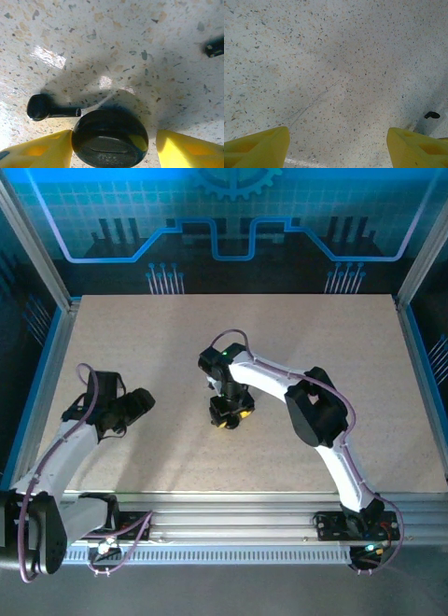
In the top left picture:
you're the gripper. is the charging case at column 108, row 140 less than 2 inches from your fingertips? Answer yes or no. yes
